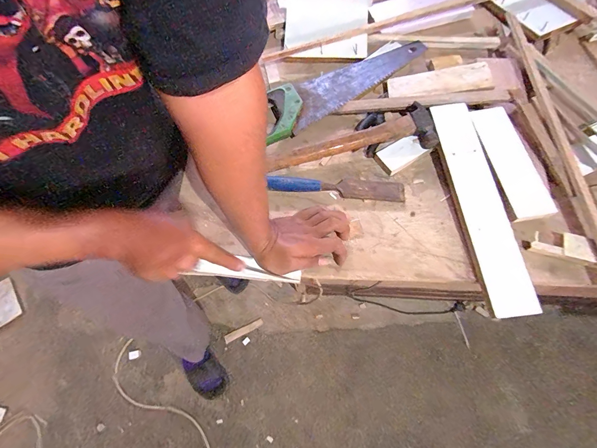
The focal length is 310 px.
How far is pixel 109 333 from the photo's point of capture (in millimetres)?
1187

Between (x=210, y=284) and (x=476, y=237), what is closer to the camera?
(x=476, y=237)

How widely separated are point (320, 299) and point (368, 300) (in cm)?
18.2

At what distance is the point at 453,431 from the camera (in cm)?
96.8

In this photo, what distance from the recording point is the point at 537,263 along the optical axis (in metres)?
0.47

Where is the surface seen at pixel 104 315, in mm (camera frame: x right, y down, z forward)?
(-746, 350, 1186)

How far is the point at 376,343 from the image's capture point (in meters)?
1.13

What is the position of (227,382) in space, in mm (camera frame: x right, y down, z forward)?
(-249, 553, 1074)

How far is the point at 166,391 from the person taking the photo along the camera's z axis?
1.06 metres

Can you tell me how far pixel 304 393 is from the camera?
1.06 m

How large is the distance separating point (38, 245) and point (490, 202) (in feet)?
1.96

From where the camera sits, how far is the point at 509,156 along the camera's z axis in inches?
20.01

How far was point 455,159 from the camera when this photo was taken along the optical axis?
524mm

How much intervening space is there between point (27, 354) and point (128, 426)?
462mm

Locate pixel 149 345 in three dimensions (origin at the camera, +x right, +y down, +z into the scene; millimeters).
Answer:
(-550, 446, 1134)

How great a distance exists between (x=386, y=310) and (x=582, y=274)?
750 millimetres

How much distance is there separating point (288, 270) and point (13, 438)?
1.21 metres

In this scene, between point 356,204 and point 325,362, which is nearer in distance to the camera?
point 356,204

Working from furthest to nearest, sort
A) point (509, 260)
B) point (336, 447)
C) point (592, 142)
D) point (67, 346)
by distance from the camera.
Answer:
point (67, 346) → point (336, 447) → point (592, 142) → point (509, 260)

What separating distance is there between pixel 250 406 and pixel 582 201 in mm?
1048

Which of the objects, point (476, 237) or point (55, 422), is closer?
point (476, 237)

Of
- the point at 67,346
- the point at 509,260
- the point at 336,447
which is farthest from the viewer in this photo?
the point at 67,346

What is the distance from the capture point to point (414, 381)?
1.07 meters
